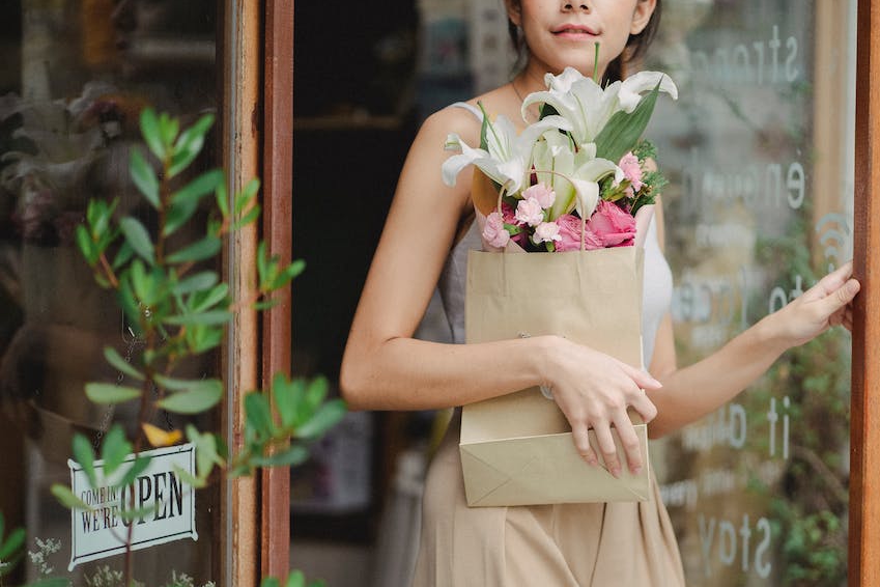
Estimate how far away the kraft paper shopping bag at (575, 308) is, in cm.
223.2
